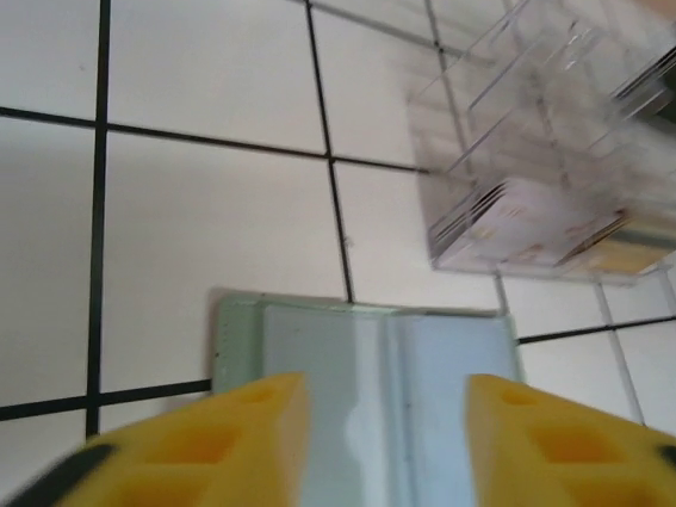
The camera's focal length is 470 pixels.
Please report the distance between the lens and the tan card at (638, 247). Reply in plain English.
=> The scene depth at the tan card at (638, 247) is 30.1 cm.
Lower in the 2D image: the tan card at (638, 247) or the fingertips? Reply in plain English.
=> In the 2D image, the fingertips appear lower than the tan card at (638, 247).
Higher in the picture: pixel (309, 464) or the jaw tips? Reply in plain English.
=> The jaw tips are higher in the picture.
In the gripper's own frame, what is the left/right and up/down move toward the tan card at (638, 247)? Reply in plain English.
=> Aligning the claw with the tan card at (638, 247) in the tool frame takes 16.4 cm right and 7.5 cm down.
